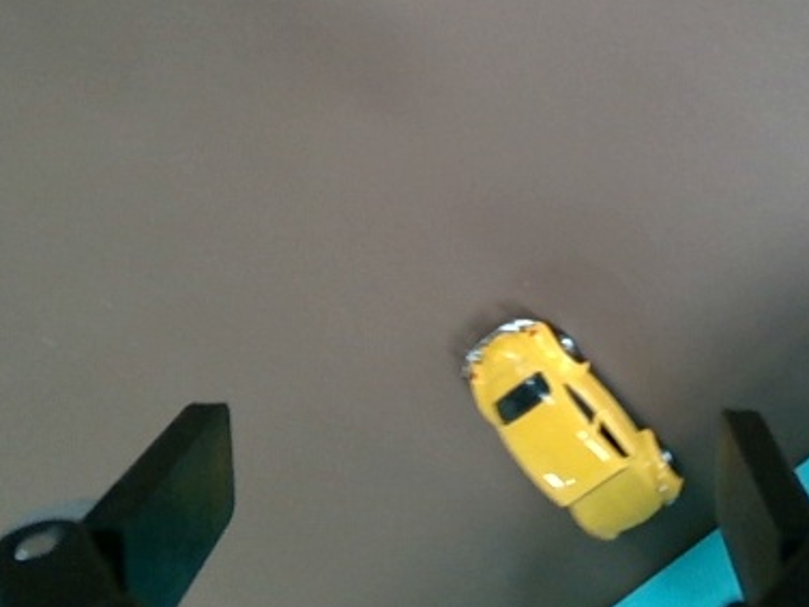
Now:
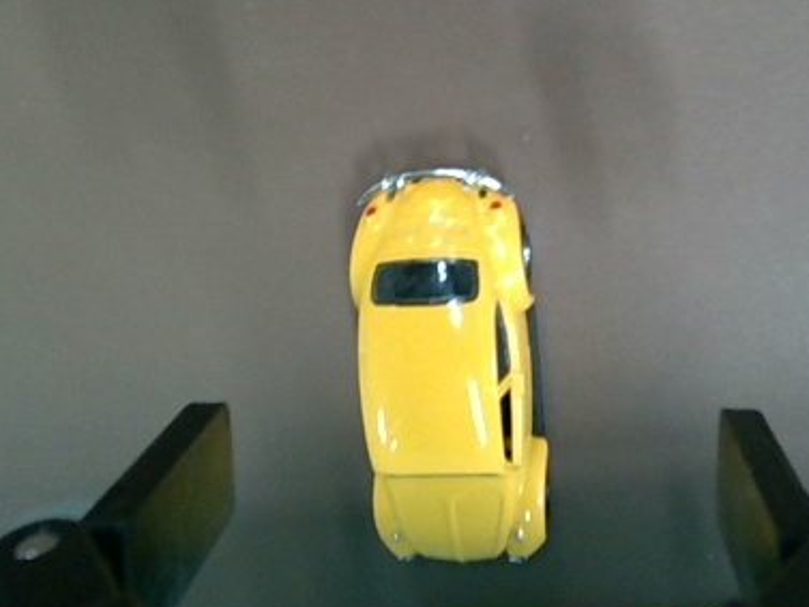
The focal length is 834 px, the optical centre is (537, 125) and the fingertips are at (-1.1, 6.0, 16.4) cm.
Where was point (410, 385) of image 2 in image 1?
[552, 452]
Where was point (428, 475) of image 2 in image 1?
[590, 490]
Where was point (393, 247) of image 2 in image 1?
[497, 388]
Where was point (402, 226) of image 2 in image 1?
[494, 374]
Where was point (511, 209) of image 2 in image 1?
[542, 328]
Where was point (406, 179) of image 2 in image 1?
[481, 347]
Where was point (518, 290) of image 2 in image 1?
[572, 368]
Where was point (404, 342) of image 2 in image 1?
[533, 432]
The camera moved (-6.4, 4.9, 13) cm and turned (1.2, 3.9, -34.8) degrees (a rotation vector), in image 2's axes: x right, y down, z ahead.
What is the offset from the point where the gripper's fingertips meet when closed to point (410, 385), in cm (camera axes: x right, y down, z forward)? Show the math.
In image 1: (552, 452)
Lens distortion: small
Without the rotation = (552, 452) rotated by (-1.2, -3.9, 34.8) degrees = (301, 407)
Disparity in x = 301 - 410 = -109 px
Pixels from centre = 301 - 537 = -236 px
Depth = (focal length · move right - pixels from centre · move ahead) / disparity = (834 · (-6.4) - (-236) · 13) / (-109) = (-5337.6 - (-3068)) / (-109) = -2269.6 / (-109) = 20.8 cm
Right of the camera = (x - centre x) · depth / focal length = (410 - 537) · 20.8 / 834 = -3.2 cm
Down from the camera = (y - centre y) · depth / focal length = (385 - 125) · 20.8 / 834 = 6.5 cm
From the fingertips = (right, down, depth) - fingertips = (-3.2, 6.5, 20.8) - (-1.1, 6.0, 16.4) = (-2.1, 0.5, 4.4) cm
Between the fingers? no
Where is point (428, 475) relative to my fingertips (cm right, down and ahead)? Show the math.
In image 1: (590, 490)
Lens distortion: small
Without the rotation = (590, 490) rotated by (-1.2, -3.9, 34.8) degrees = (310, 460)
Disparity in x = 310 - 428 = -118 px
Pixels from centre = 310 - 537 = -227 px
Depth = (focal length · move right - pixels from centre · move ahead) / disparity = (834 · (-6.4) - (-227) · 13) / (-118) = (-5337.6 - (-2951)) / (-118) = -2386.6 / (-118) = 20.2 cm
Right of the camera = (x - centre x) · depth / focal length = (428 - 537) · 20.2 / 834 = -2.6 cm
Down from the camera = (y - centre y) · depth / focal length = (475 - 125) · 20.2 / 834 = 8.5 cm
From the fingertips = (right, down, depth) - fingertips = (-2.6, 8.5, 20.2) - (-1.1, 6.0, 16.4) = (-1.5, 2.5, 3.8) cm
Between the fingers? no
